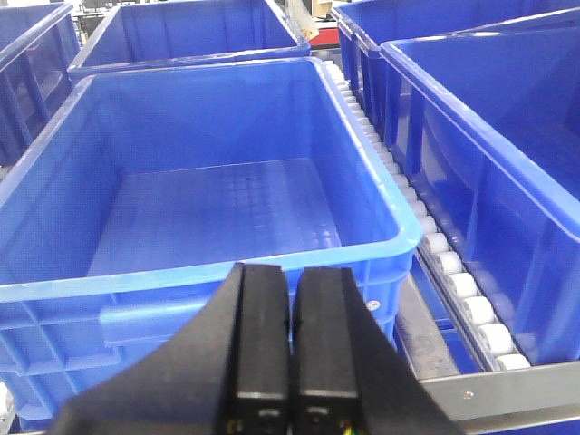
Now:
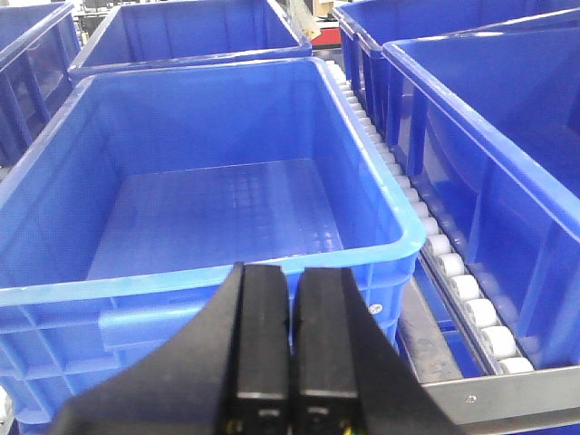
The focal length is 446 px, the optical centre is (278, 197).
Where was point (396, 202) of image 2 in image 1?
[393, 200]
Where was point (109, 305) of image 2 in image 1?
[109, 301]
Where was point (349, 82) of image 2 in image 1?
[347, 81]
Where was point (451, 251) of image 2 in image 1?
[449, 249]
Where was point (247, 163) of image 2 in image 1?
[246, 162]
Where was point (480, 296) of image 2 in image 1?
[478, 294]
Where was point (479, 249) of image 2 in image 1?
[477, 247]
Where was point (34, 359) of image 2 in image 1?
[36, 355]
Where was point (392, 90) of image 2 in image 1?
[390, 89]
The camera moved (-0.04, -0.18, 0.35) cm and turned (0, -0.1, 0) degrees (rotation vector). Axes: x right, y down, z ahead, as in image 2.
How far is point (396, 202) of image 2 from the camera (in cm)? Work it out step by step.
In image 1: (393, 200)
Lens distortion: small
With the camera's turn undone = (393, 200) rotated by (0, 0.1, 0) degrees = (394, 200)
Shift in x = 394 - 396 = -2 px, too small to triangulate
Estimated depth ~ 32.6 cm
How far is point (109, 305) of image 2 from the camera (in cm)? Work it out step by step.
In image 1: (109, 301)
Lens distortion: small
With the camera's turn undone = (109, 301) rotated by (0, 0.1, 0) degrees = (110, 301)
Shift in y = 301 - 305 = -4 px, too small to triangulate
Estimated depth ~ 27.2 cm
